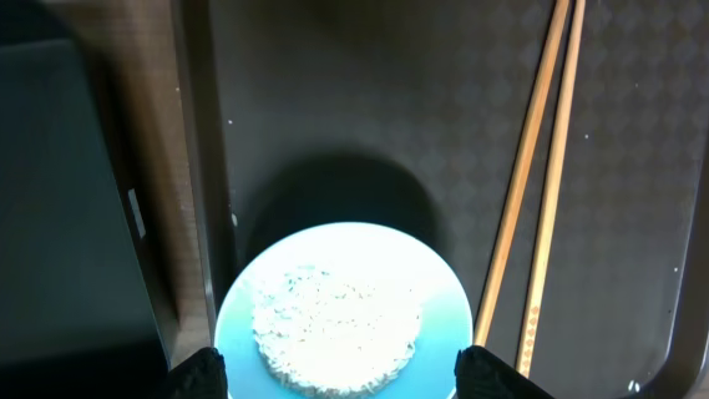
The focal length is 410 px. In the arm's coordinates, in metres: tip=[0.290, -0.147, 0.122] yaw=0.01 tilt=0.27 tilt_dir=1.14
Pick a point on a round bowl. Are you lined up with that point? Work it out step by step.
Round bowl: pixel (436, 311)
Going straight down, the gripper lands at: (309, 245)
Offset right in the picture ≈ 0.068 m
Offset up in the picture ≈ -0.036 m
Picture right, in the arm's axes = (cos(yaw), sin(yaw)) = (cos(0.01), sin(0.01)) = (1.000, 0.010)
Picture up, in the arm's axes = (-sin(yaw), cos(yaw)) = (-0.010, 1.000)
Move = offset right · picture right + offset up · picture up = 0.068 · (1.000, 0.010) + (-0.036) · (-0.010, 1.000) = (0.068, -0.035) m
Goal = tip + move = (0.290, -0.147) + (0.068, -0.035) = (0.358, -0.182) m
Length of the move = √(0.068² + (-0.035)²) = 0.076 m
Lined up (within 0.02 m)? 0.076 ≥ 0.02, so no
